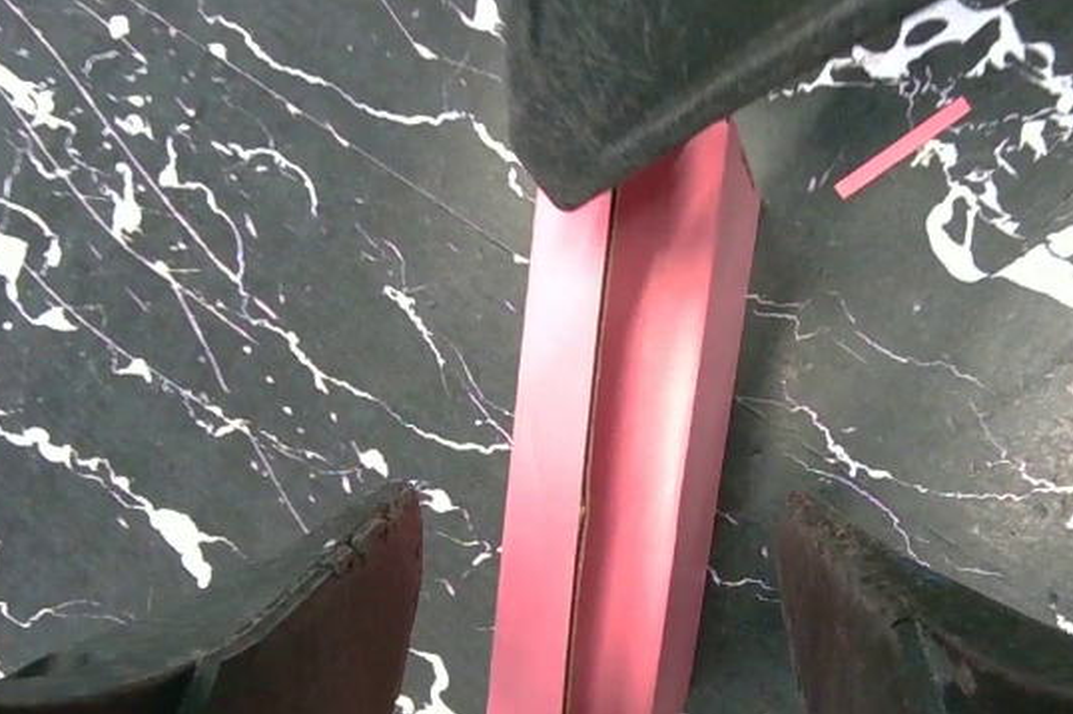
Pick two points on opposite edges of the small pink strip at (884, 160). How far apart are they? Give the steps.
Physical size ≈ 3.6 cm
Edges: (837, 194), (968, 102)
Size in the image = √((968 - 837)² + (194 - 102)²) = 160 px
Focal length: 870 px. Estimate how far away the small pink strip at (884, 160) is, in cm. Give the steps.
Depth = focal length × physical size / size in the image = 870 × 3.6 / 160 = 19.6 cm
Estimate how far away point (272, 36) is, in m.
0.243
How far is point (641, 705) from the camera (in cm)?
14.8
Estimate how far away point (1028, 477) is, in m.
0.200
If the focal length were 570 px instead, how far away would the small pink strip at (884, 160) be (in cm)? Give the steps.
Depth = focal length × physical size / size in the image = 570 × 3.6 / 160 = 12.8 cm
